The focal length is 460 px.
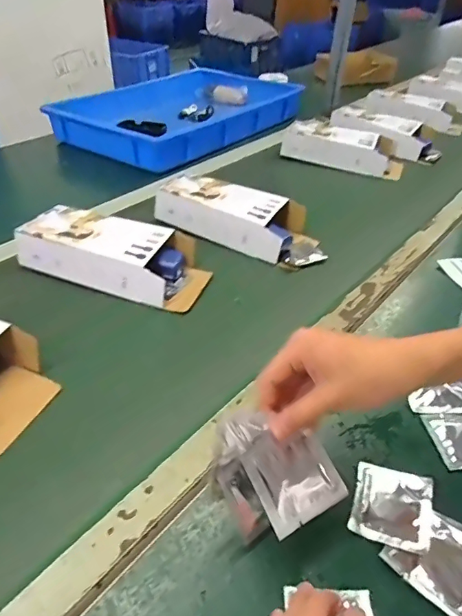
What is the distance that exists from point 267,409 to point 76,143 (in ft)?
2.624

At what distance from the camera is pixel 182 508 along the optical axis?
1.270 ft

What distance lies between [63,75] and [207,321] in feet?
4.977

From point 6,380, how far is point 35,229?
0.736 ft

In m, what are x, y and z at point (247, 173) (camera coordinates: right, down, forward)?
(0.037, -0.292, 0.993)

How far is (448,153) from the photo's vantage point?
3.175 feet

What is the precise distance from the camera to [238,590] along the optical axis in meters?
0.344

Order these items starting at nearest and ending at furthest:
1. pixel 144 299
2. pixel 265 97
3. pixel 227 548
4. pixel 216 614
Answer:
pixel 216 614 < pixel 227 548 < pixel 144 299 < pixel 265 97

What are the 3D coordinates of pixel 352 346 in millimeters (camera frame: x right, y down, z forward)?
(88, 28, 332)

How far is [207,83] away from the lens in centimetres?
126.9

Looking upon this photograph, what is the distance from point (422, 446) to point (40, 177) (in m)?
1.607

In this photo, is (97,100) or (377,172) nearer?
(377,172)

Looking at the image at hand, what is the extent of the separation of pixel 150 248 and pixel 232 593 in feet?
1.324

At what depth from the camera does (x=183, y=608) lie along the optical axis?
0.332m

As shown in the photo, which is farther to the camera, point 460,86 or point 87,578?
point 460,86

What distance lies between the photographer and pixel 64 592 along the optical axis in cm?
33.3

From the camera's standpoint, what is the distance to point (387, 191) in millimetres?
908

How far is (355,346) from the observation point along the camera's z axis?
1.086 feet

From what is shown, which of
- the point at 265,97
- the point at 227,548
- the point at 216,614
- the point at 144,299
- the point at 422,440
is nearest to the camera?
the point at 216,614

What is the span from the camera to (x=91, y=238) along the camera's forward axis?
1.994 feet

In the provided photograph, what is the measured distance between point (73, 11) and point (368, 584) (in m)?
1.956

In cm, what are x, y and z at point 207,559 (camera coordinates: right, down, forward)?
(-1.9, 19.7, 35.8)
